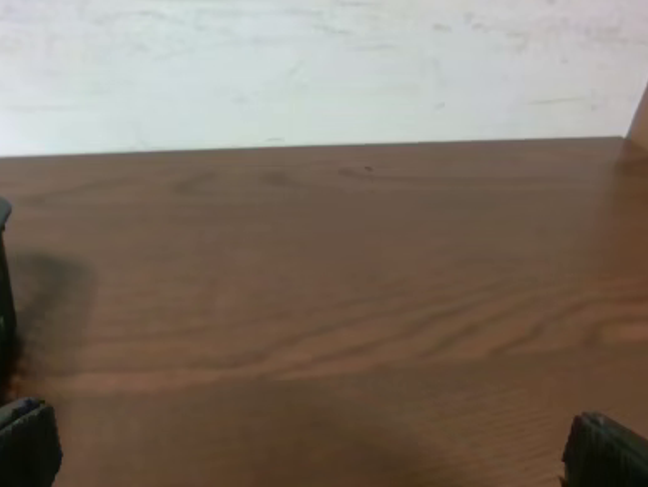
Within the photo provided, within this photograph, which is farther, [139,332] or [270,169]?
[270,169]

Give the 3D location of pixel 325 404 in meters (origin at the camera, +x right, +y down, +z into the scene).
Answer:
(0.001, 0.091, 0.305)

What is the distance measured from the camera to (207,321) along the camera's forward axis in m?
0.359

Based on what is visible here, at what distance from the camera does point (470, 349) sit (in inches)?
13.87

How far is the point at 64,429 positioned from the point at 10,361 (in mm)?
69

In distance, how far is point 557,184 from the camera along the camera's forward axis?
1.890 feet

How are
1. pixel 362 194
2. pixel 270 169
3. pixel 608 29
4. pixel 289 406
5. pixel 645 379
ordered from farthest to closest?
pixel 608 29
pixel 270 169
pixel 362 194
pixel 645 379
pixel 289 406

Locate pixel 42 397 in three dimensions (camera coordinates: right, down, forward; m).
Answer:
(-0.158, 0.087, 0.295)

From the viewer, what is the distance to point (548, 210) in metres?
0.522

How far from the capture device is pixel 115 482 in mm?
256

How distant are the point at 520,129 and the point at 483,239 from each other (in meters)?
0.277

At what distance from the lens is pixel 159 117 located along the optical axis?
1.873 feet

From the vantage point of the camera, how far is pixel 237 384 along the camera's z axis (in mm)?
315

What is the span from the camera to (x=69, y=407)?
0.291 m

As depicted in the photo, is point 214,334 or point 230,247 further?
point 230,247

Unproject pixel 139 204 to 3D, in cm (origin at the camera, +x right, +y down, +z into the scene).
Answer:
(-16.9, -3.6, 48.9)

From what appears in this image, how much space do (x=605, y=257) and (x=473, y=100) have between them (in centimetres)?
27.0

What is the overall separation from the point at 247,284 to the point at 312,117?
0.920 ft

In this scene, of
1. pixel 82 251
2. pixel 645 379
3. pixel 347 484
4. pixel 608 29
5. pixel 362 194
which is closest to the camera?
pixel 347 484

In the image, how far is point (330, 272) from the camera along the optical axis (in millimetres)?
415

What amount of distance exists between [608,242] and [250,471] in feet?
1.227

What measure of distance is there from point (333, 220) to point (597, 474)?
402mm

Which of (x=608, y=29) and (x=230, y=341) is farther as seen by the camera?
(x=608, y=29)
